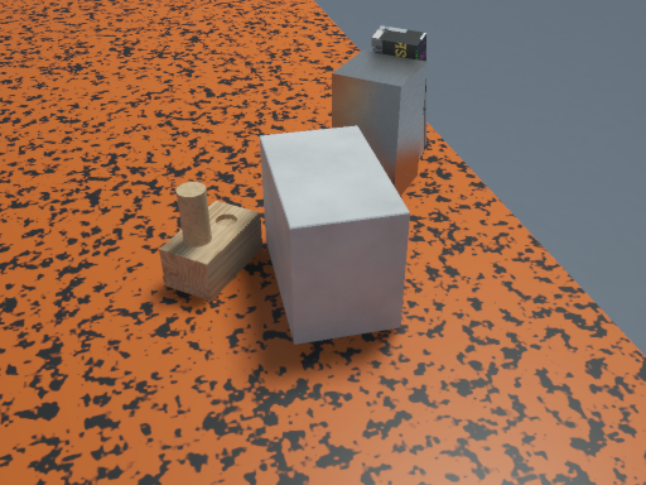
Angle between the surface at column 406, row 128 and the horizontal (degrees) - 90 degrees
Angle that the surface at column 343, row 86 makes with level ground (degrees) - 90 degrees
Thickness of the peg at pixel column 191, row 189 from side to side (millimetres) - 21mm
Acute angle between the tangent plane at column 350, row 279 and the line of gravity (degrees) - 0 degrees
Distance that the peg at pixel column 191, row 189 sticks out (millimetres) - 43mm
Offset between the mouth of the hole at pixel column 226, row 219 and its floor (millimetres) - 5mm
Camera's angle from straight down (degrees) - 54 degrees
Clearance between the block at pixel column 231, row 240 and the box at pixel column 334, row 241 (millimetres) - 4mm
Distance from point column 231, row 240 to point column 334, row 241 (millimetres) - 114mm
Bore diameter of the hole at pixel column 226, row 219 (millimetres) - 17mm
